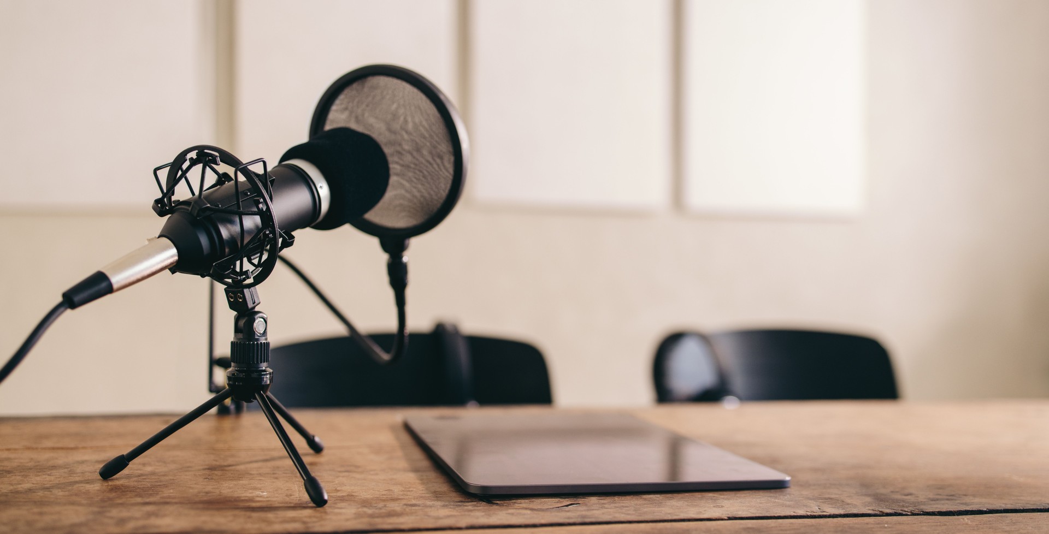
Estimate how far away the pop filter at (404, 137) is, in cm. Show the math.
Opposite edges: (388, 64), (388, 236)
True size across the view ≈ 16.4 cm
Apparent size = 236 - 64 = 172 px
Focal length ≈ 770 px
Depth = focal length * true size / apparent size = 770 * 16.4 / 172 = 73.4 cm
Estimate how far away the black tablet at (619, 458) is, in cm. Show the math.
Opposite edges: (449, 475), (789, 475)
True size across the view ≈ 31.9 cm
Apparent size = 789 - 449 = 340 px
Depth = focal length * true size / apparent size = 770 * 31.9 / 340 = 72.2 cm
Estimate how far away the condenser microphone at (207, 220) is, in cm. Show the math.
Opposite edges: (64, 298), (387, 159)
True size across the view ≈ 27.1 cm
Apparent size = sqrt((387 - 64)^2 + (298 - 159)^2) = 352 px
Depth = focal length * true size / apparent size = 770 * 27.1 / 352 = 59.3 cm
